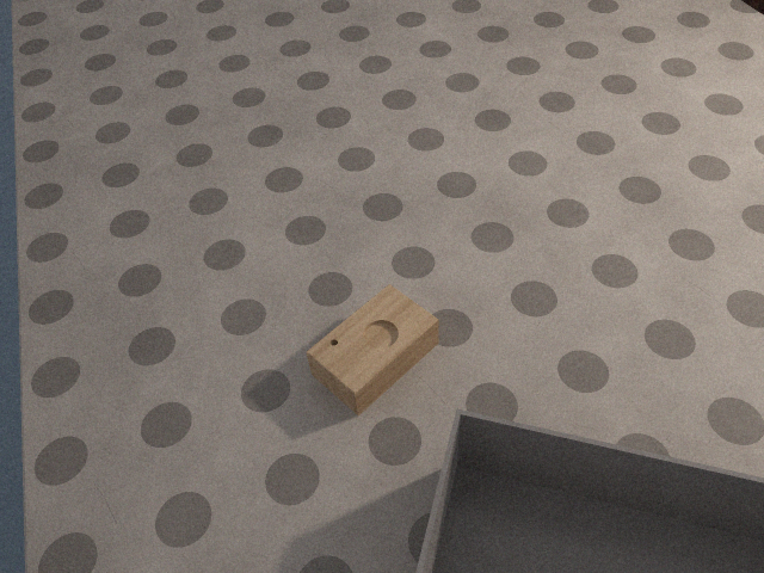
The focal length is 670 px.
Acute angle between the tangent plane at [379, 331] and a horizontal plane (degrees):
1
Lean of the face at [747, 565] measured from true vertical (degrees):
90
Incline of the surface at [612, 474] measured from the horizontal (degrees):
90
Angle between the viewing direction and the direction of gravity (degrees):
40
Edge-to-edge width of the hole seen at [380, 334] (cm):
2.0
